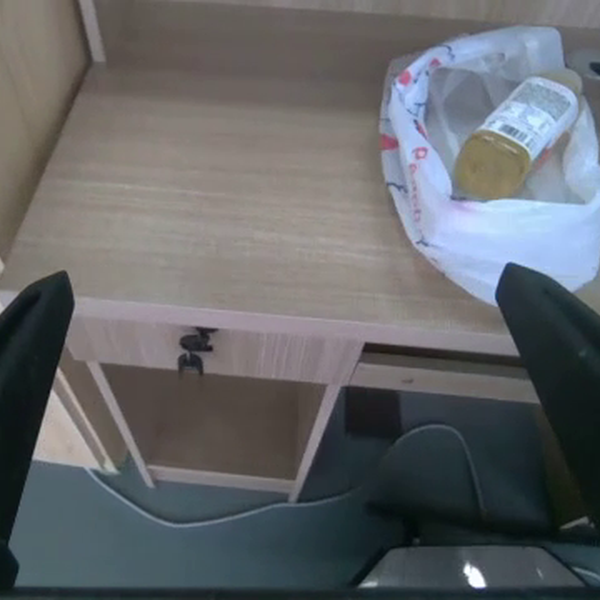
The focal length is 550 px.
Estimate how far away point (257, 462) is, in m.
1.001
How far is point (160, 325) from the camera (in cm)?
50.2
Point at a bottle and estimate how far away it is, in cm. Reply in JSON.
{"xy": [537, 114], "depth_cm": 50.7}
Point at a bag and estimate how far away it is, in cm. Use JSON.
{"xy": [540, 230], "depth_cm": 40.2}
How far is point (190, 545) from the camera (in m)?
1.025
